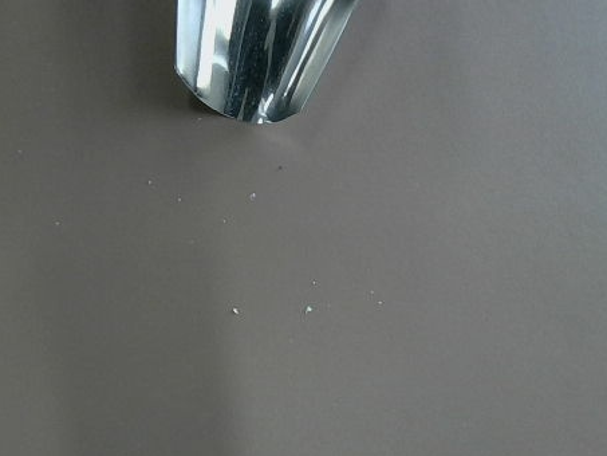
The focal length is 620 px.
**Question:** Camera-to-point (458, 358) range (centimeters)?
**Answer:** 34 cm

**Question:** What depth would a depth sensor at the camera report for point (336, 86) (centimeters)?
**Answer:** 33 cm

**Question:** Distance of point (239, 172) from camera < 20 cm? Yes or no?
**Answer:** No

